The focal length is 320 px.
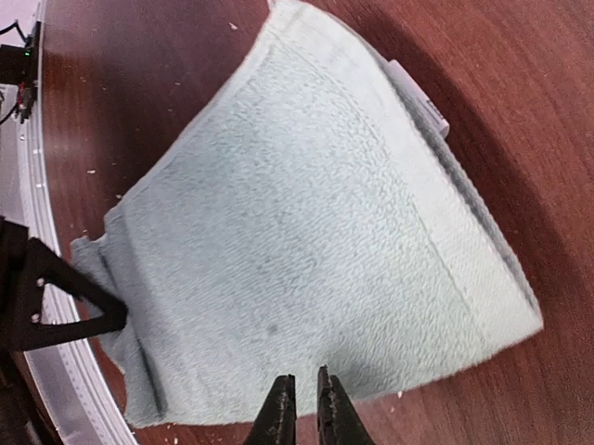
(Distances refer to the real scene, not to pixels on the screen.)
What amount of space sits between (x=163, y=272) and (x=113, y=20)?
0.714 feet

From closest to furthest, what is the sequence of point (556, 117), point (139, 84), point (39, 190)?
1. point (556, 117)
2. point (139, 84)
3. point (39, 190)

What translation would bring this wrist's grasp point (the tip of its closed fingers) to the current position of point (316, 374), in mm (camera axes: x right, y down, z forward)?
(4, 6, 22)

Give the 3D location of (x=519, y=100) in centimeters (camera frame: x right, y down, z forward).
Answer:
(7.2, -4.0, 8.2)

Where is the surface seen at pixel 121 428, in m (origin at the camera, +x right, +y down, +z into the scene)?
(-0.188, 0.217, 0.240)

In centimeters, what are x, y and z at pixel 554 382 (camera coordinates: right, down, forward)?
(9.2, 5.9, 7.8)

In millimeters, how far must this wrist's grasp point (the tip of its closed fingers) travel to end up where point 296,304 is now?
34

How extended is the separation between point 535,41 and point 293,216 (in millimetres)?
111

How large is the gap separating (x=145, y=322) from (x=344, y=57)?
0.570 feet

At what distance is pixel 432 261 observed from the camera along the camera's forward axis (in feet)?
0.310

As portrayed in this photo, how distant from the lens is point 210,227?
0.137 m

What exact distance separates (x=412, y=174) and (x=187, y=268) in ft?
0.363

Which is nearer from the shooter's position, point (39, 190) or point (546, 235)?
point (546, 235)

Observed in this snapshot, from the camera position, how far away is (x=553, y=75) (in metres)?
0.074

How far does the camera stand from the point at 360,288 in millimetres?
106

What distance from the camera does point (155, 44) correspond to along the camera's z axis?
16.4 cm

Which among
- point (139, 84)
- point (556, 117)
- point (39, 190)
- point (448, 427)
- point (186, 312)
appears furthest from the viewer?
point (39, 190)

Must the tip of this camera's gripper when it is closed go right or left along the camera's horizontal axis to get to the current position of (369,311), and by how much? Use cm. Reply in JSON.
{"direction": "right", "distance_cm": 2.2}

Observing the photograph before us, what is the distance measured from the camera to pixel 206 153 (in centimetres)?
13.6

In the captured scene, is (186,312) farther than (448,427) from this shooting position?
Yes

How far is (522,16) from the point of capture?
7.6 cm

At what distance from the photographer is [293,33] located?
0.110 m

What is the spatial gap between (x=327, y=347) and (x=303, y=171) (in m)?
0.066

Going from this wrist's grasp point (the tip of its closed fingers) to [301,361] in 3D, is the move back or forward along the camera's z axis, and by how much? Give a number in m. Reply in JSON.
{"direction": "forward", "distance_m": 0.025}

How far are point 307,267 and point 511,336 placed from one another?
0.255ft

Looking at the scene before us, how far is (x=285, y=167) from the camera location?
11.8 cm
